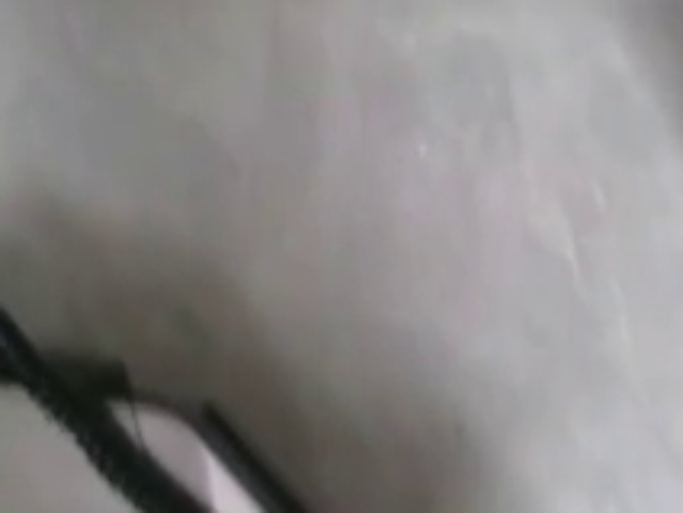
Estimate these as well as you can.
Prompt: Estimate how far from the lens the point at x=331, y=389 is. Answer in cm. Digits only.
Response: 76.6

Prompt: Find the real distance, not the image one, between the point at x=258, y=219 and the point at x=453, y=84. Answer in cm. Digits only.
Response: 17.2

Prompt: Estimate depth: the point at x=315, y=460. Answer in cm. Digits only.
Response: 76.4

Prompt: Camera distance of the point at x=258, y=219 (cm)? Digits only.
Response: 77.7

